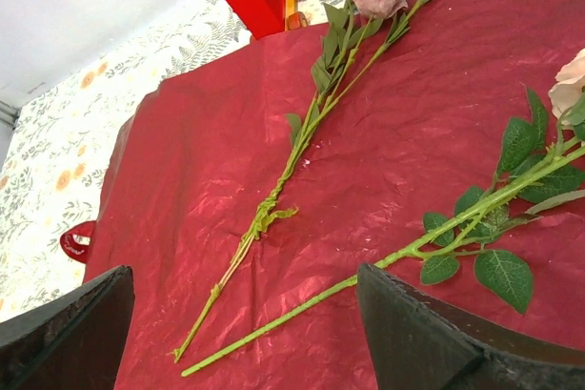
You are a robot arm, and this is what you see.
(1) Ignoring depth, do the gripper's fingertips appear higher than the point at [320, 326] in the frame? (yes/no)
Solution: Yes
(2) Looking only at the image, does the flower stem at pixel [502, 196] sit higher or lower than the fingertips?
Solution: Higher
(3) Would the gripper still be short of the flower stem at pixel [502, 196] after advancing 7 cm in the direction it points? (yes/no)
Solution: Yes
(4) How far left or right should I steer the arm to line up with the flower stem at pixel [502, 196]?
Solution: Right by 15.8 cm
